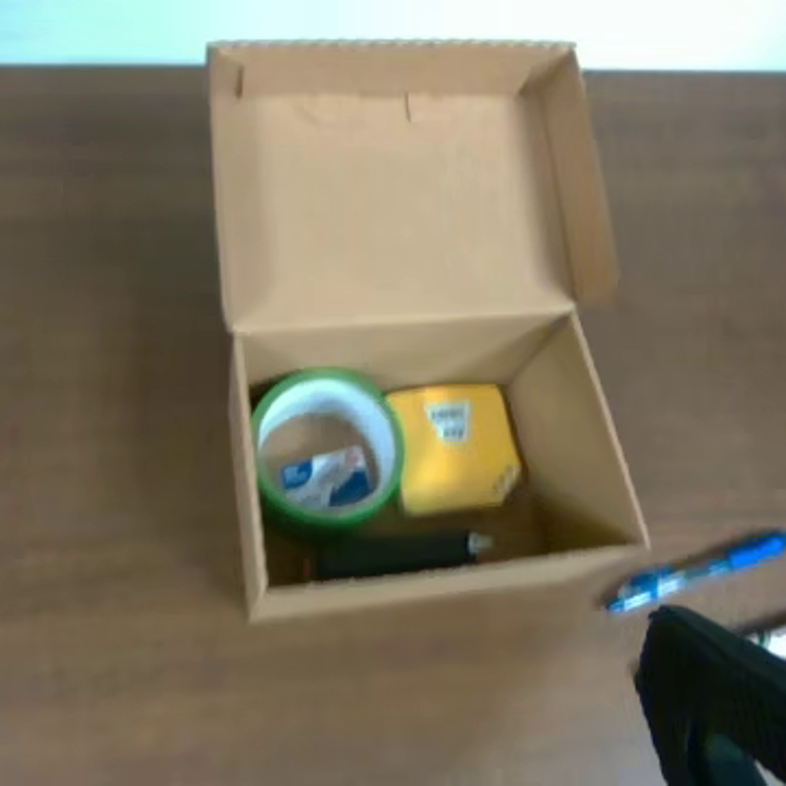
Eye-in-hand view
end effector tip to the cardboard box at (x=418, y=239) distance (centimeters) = 32.3
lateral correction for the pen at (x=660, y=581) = right
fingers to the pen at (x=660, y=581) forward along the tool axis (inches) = 10.4
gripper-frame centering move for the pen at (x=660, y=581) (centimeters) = 21.7 to the right, 21.9 down
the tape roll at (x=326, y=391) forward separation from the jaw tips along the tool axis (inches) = 12.4
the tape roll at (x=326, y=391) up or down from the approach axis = down
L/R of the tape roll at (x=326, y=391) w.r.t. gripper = right
